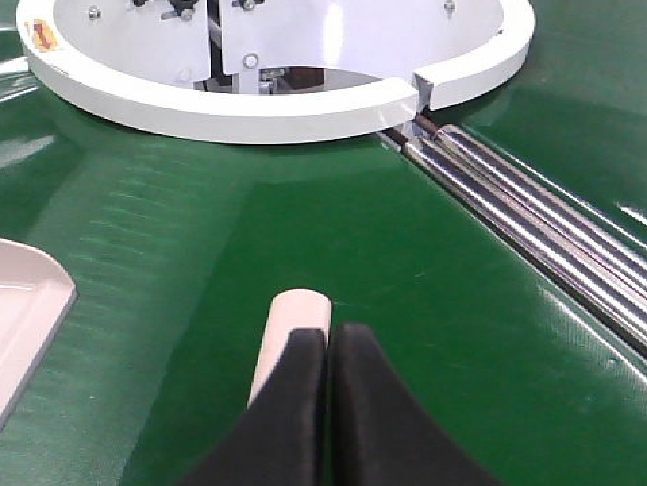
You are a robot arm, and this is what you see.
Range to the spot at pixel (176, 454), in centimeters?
Its depth is about 39.5 cm.
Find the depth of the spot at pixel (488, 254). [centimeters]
Around 54.2 cm.
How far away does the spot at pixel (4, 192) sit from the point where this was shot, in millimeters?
About 570 mm.
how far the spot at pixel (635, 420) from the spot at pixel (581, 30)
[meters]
Estimated: 0.658 m.
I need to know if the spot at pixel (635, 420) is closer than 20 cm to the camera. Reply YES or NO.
NO
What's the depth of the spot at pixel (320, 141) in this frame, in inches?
I'd say 25.7 in.
